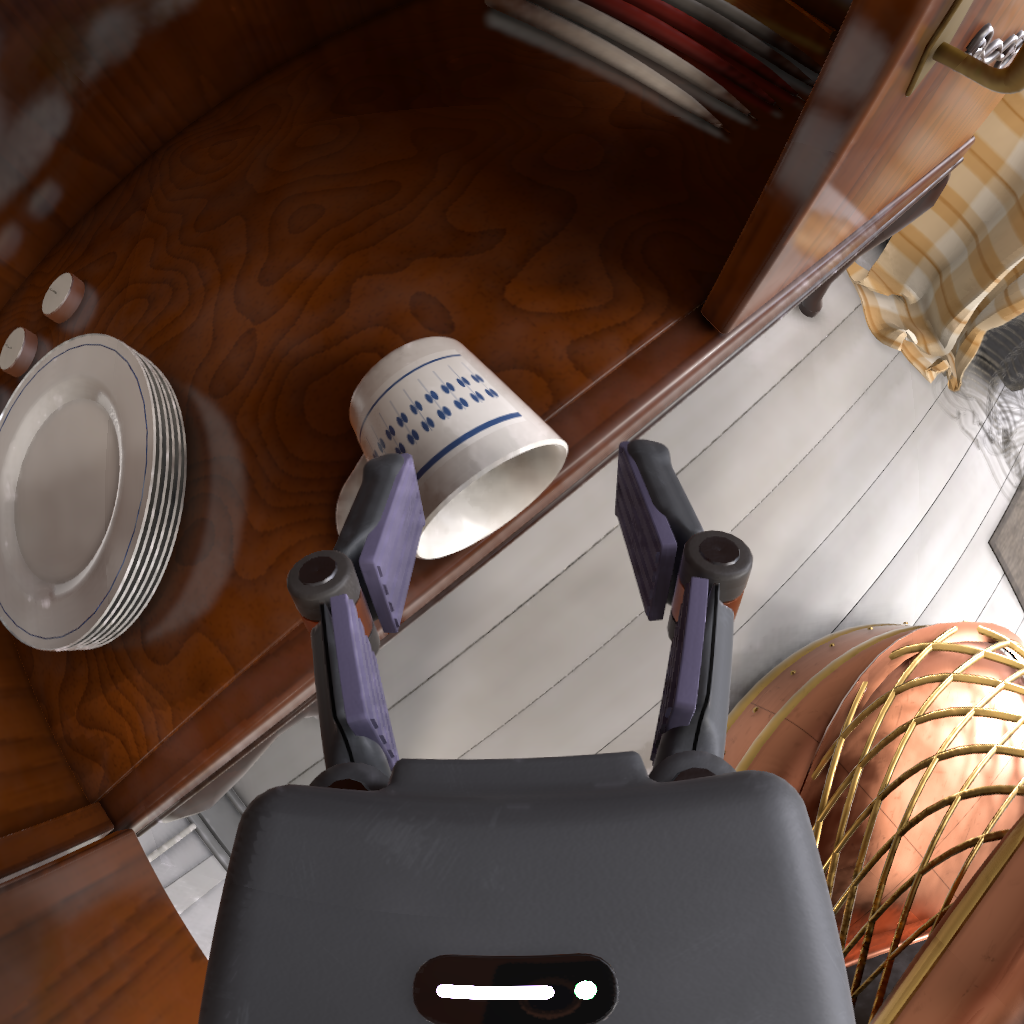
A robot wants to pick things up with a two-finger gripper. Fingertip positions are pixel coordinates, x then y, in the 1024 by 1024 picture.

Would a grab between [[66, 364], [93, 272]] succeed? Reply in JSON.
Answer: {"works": false, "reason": "slips"}

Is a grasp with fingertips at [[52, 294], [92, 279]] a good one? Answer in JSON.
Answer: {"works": true}

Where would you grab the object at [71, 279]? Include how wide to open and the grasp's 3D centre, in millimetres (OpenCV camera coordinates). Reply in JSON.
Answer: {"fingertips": [[47, 332], [87, 269]], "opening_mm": 59, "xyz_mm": [-343, -163, 271]}

